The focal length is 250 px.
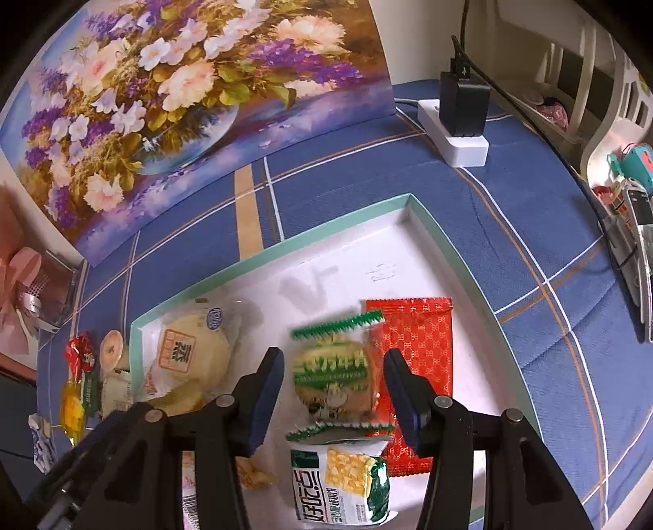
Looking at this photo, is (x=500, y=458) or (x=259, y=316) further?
(x=259, y=316)

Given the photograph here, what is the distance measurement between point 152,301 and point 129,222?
17.2 centimetres

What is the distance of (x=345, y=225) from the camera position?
189mm

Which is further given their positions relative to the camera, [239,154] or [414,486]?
[239,154]

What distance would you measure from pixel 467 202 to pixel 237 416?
237 millimetres

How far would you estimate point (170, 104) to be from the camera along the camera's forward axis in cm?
19.7

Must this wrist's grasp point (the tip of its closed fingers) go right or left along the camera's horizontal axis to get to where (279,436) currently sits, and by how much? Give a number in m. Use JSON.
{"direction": "left", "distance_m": 0.037}

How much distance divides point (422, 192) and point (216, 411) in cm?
23.2

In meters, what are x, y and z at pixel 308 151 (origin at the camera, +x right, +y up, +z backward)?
(-0.027, 0.168, -0.278)

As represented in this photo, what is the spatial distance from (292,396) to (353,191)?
19.0 cm

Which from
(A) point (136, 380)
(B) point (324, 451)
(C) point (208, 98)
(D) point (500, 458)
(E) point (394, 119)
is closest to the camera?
(D) point (500, 458)

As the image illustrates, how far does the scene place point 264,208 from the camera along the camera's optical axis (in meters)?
0.250

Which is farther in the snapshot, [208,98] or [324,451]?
[208,98]

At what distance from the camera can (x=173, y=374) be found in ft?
0.453

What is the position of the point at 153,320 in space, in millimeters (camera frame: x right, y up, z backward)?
(-173, -33, -201)

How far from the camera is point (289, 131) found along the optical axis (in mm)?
274

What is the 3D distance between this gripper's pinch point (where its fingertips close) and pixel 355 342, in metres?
0.030

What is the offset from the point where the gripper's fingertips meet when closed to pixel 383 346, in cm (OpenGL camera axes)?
(3.3, -0.2, -2.7)

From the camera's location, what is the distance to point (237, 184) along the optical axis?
28.3 cm

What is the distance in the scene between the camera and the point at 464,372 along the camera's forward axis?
0.145 m

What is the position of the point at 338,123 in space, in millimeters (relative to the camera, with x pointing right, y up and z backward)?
(10, 215, -279)

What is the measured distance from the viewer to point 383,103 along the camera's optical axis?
0.265 m

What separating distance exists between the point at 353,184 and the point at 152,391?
25.3 centimetres

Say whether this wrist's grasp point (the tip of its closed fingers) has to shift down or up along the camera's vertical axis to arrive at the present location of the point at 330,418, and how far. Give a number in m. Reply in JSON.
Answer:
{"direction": "down", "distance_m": 0.043}

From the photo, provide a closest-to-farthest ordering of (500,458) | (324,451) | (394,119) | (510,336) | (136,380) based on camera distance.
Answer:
(500,458) < (324,451) < (510,336) < (136,380) < (394,119)

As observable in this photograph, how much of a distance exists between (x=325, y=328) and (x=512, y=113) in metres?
0.432

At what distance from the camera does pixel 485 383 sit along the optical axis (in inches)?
5.42
